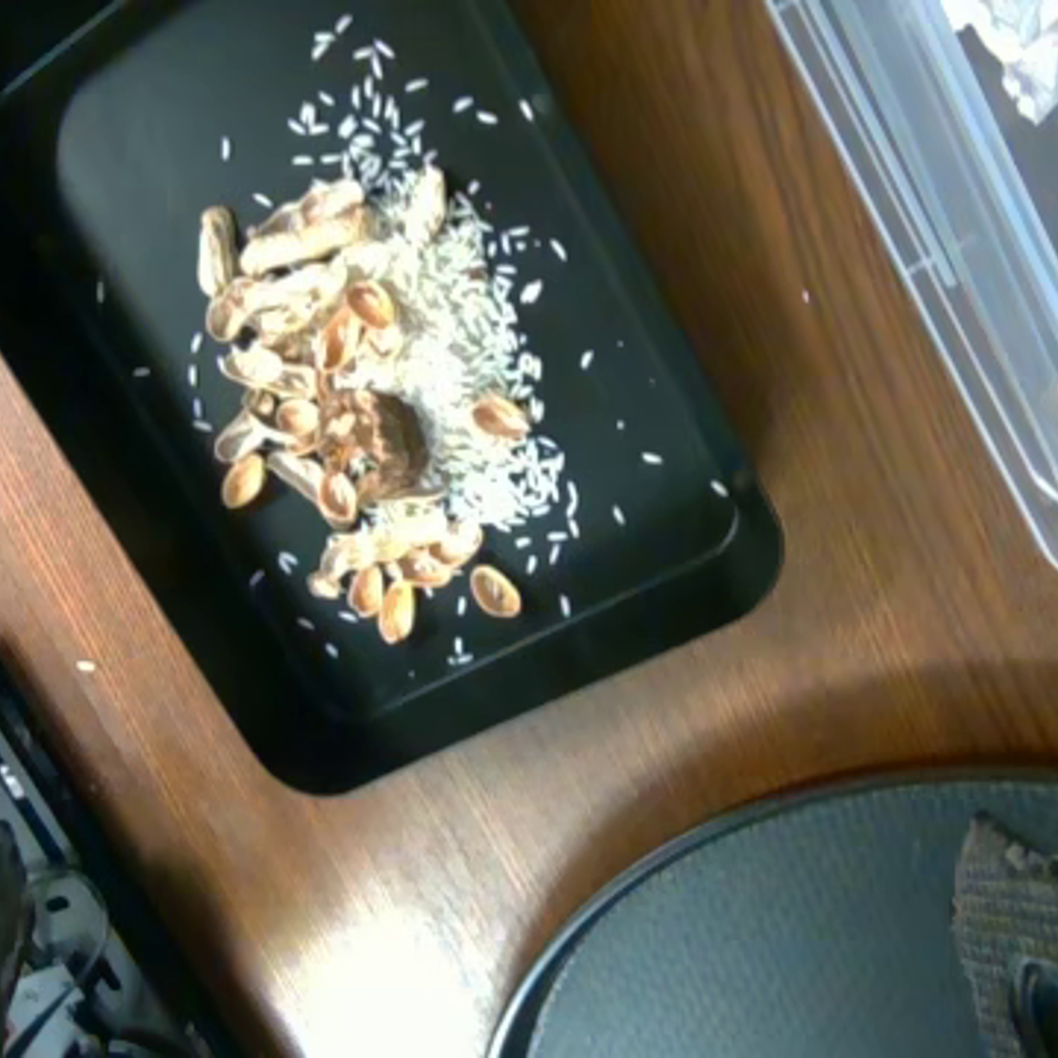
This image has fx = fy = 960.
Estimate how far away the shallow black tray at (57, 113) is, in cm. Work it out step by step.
Actual span ≈ 19.1 cm
Opposite edges: (68, 455), (592, 176)
Apparent span = √((592 − 68)² + (455 − 176)²) = 594 px
Depth = focal length × actual span ÷ apparent span = 960 × 19.1 ÷ 594 = 30.9 cm
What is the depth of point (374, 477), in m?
0.315
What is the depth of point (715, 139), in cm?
28.6
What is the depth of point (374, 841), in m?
0.372
